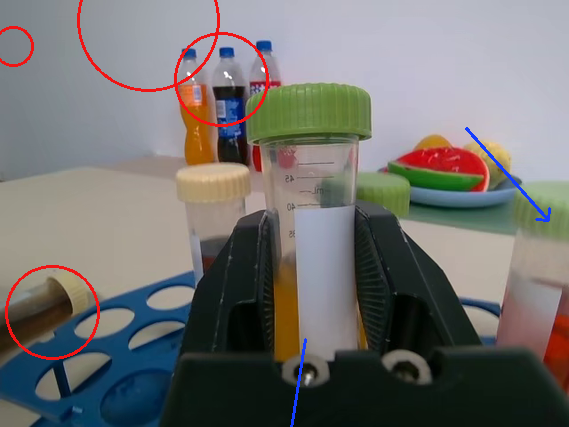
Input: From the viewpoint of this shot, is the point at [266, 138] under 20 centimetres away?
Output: yes
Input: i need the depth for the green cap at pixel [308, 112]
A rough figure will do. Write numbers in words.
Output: eight centimetres
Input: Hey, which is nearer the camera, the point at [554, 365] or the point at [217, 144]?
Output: the point at [554, 365]
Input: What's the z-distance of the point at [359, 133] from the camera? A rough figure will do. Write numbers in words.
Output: nine centimetres
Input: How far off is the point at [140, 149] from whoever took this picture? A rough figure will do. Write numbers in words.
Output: ninety-five centimetres
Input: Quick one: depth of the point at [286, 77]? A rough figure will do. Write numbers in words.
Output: sixty-nine centimetres
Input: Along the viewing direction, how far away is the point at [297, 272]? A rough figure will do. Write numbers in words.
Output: nine centimetres
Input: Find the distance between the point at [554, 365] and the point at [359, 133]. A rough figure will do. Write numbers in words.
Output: eleven centimetres
